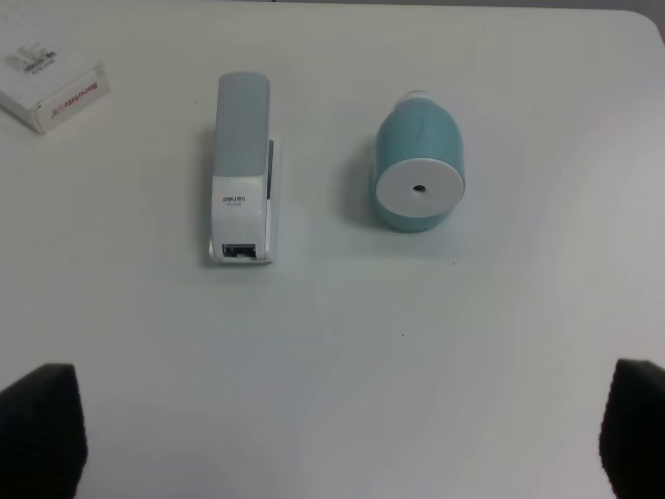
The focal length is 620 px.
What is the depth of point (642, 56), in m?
0.587
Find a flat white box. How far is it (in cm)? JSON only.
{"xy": [47, 92], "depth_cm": 51.8}
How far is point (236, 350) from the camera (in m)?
0.418
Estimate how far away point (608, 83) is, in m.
0.567
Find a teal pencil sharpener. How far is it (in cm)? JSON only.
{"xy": [418, 172], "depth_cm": 41.2}
